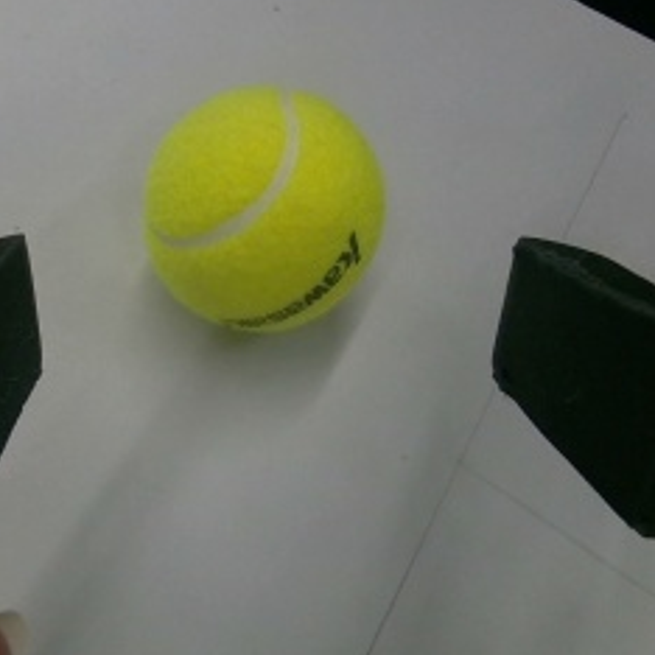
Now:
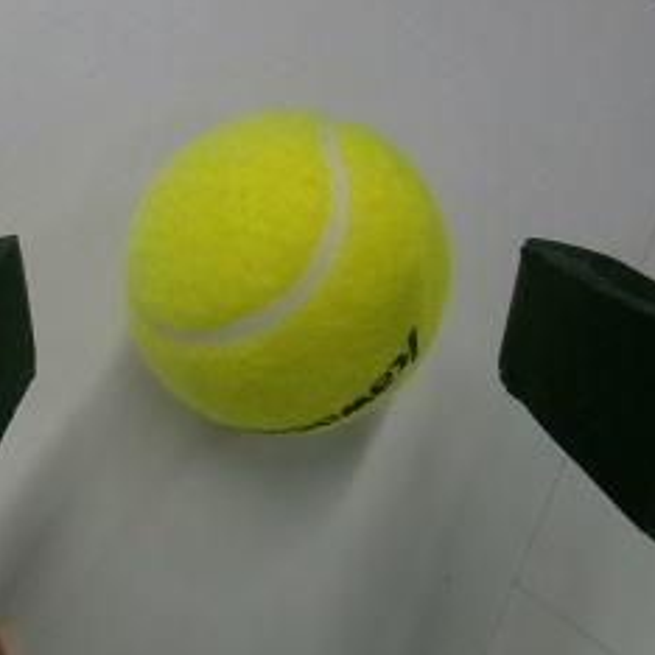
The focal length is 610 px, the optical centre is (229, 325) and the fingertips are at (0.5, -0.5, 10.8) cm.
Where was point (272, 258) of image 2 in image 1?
[246, 177]
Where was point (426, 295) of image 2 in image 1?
[362, 208]
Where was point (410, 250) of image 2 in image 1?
[346, 173]
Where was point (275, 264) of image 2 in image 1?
[248, 181]
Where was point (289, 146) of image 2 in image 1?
[259, 104]
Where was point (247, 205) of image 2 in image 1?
[228, 143]
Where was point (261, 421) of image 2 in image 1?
[245, 306]
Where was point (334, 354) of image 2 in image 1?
[293, 245]
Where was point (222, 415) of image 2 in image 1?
[217, 307]
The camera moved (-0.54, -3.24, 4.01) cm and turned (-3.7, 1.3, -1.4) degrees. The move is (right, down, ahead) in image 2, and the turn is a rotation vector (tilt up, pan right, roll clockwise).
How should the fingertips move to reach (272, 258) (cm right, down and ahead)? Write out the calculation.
Same point in image 1: (246, 177)
Lens distortion: small
Corrected for the turn = (246, 177) rotated by (3.7, -1.3, 1.4) degrees = (236, 135)
Disparity in y = 135 - 258 = -123 px
Pixels from centre = 135 - 325 = -190 px
Depth = (focal length * move down - pixels from centre * move ahead) / disparity = (610 * (-3.24) - (-190) * 4.01) / (-123) = (-1976.4 - (-761.9)) / (-123) = -1214.5 / (-123) = 9.9 cm
Right of the camera = (x - centre x) * depth / focal length = (272 - 229) * 9.9 / 610 = 0.7 cm
Down from the camera = (y - centre y) * depth / focal length = (258 - 325) * 9.9 / 610 = -1.1 cm
From the fingertips = (right, down, depth) - fingertips = (0.7, -1.1, 9.9) - (0.5, -0.5, 10.8) = (0.2, -0.6, -0.9) cm
Between the fingers? yes
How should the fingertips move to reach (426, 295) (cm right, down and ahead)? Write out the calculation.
Same point in image 1: (362, 208)
Lens distortion: small
Corrected for the turn = (362, 208) rotated by (3.7, -1.3, 1.4) degrees = (353, 170)
Disparity in y = 170 - 295 = -125 px
Pixels from centre = 170 - 325 = -155 px
Depth = (focal length * move down - pixels from centre * move ahead) / disparity = (610 * (-3.24) - (-155) * 4.01) / (-125) = (-1976.4 - (-621.55)) / (-125) = -1354.85 / (-125) = 10.8 cm
Right of the camera = (x - centre x) * depth / focal length = (426 - 229) * 10.8 / 610 = 3.5 cm
Down from the camera = (y - centre y) * depth / focal length = (295 - 325) * 10.8 / 610 = -0.5 cm
From the fingertips = (right, down, depth) - fingertips = (3.5, -0.5, 10.8) - (0.5, -0.5, 10.8) = (3.0, 0.0, 0.0) cm
Between the fingers? maybe
